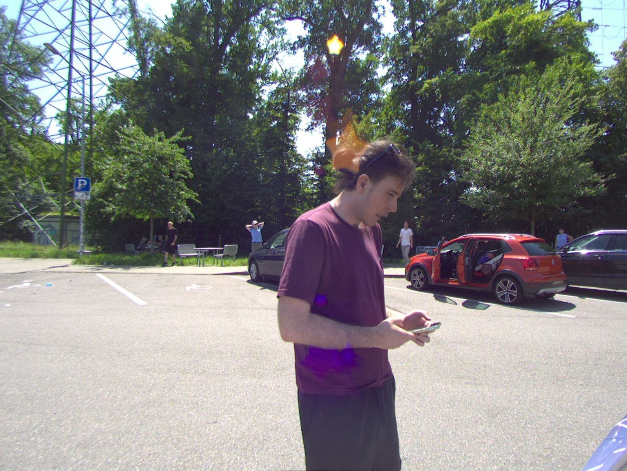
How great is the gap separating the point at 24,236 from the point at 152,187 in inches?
1555

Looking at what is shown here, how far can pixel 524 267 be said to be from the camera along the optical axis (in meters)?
8.04

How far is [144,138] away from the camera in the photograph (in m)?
17.7

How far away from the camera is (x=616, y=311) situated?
739cm

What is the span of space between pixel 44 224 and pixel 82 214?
36.1 ft

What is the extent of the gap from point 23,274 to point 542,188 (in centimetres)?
1999

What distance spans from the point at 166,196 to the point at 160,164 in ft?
5.12

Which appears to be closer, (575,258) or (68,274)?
(575,258)

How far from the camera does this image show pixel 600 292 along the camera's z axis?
980cm

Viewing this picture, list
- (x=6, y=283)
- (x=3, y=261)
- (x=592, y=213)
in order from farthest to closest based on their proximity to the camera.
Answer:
1. (x=592, y=213)
2. (x=3, y=261)
3. (x=6, y=283)

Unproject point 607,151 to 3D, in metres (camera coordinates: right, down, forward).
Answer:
(16.18, -4.45, 21.18)

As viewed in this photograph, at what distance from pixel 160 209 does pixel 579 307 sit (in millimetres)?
15967

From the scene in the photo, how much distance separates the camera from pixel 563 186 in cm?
1562

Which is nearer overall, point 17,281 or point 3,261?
point 17,281

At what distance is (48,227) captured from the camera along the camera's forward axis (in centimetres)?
3795

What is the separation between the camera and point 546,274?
7947mm

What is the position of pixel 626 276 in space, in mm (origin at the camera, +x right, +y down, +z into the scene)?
(7180, 903, 8858)

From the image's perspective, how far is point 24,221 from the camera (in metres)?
45.8

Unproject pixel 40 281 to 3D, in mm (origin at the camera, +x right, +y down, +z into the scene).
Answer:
(-7898, 1278, 11348)

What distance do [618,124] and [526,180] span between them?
7226mm

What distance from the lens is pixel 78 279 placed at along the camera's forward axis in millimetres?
11828

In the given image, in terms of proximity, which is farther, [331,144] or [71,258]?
[71,258]

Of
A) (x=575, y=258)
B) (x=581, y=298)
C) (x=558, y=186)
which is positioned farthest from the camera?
(x=558, y=186)
